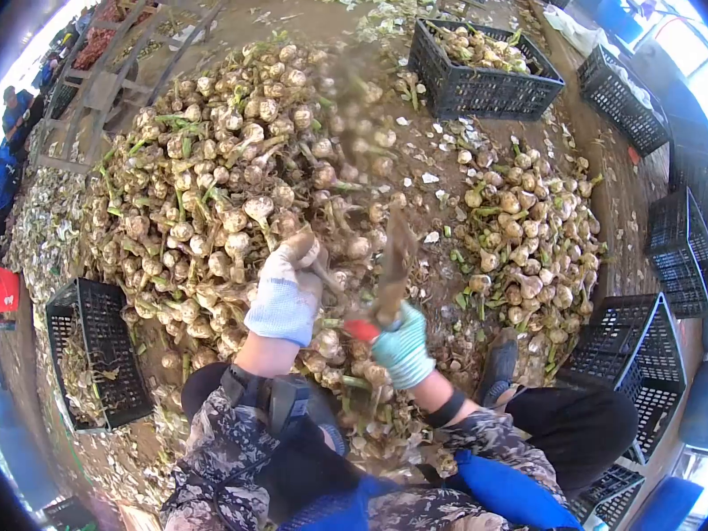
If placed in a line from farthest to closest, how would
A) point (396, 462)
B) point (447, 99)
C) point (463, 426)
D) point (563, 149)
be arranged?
1. point (563, 149)
2. point (447, 99)
3. point (396, 462)
4. point (463, 426)

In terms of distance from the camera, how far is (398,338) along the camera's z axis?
292 millimetres

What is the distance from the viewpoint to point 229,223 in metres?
0.510

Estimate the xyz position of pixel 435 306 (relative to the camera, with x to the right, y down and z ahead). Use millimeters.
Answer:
(195, 98, 628)

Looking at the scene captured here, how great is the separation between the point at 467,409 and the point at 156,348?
32.06 inches

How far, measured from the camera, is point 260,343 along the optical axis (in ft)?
0.841

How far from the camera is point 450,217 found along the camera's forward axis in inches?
26.39

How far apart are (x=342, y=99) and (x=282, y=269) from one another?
617 millimetres

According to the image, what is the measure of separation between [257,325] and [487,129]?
0.867 metres

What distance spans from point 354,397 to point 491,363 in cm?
33.4

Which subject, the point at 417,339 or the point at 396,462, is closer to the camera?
the point at 417,339

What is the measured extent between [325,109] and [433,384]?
26.48 inches

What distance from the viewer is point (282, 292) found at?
267mm

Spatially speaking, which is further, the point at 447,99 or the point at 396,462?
the point at 447,99

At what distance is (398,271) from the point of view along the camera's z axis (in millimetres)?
641

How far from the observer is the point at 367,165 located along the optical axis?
67.3 cm

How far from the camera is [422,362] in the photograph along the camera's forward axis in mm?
298

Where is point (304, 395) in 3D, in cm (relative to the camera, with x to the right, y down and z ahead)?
(-4.6, 11.8, 22.7)

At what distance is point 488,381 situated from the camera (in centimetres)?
55.1

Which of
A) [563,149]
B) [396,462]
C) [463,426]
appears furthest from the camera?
[563,149]

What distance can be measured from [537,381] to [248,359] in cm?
75.1

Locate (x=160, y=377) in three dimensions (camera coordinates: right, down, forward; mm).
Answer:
(-567, 318, 596)
